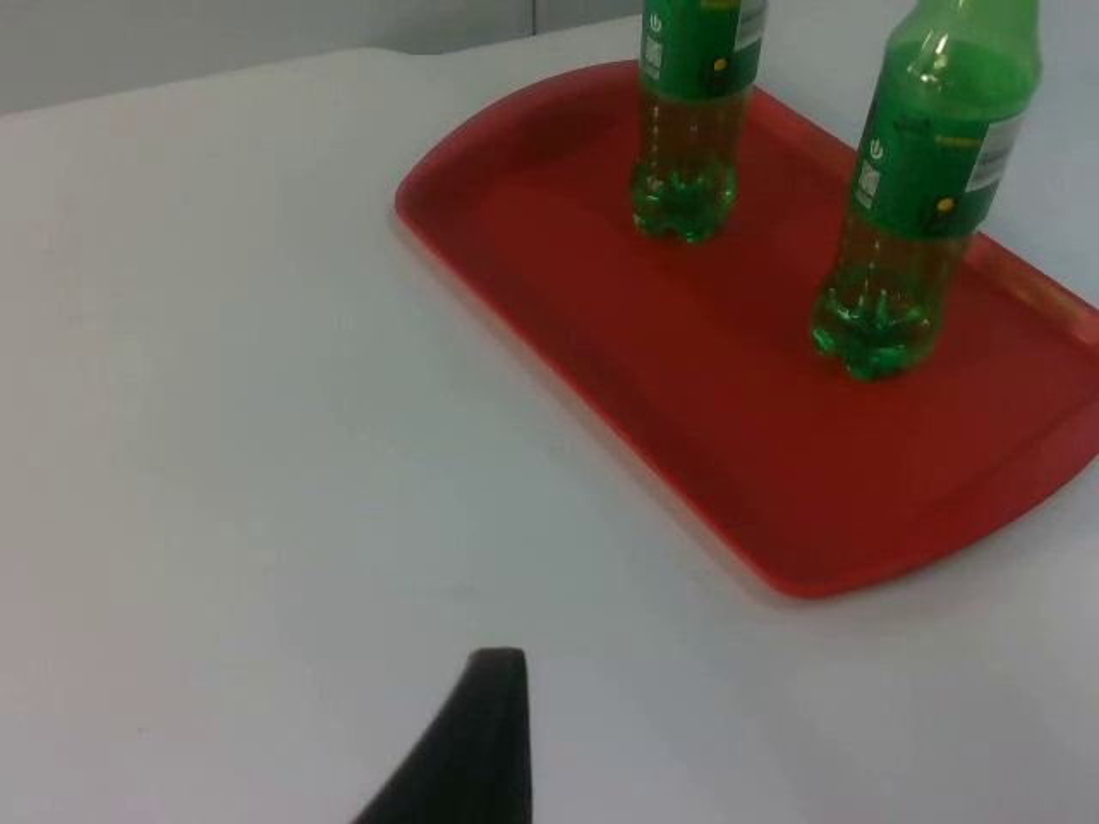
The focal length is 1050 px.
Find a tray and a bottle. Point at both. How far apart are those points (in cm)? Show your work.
Tray: at (842, 484), depth ≈ 49.5 cm
Bottle: at (959, 78), depth ≈ 41.8 cm
Difference across the image ≈ 16.6 cm
Depth difference = 49.5 - 41.8 = 7.7 cm
Total distance = √(difference across the image² + depth difference²) = √(16.6² + 7.7²) = 18.3 cm
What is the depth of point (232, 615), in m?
0.445
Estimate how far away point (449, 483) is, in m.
0.492
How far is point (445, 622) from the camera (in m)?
0.444
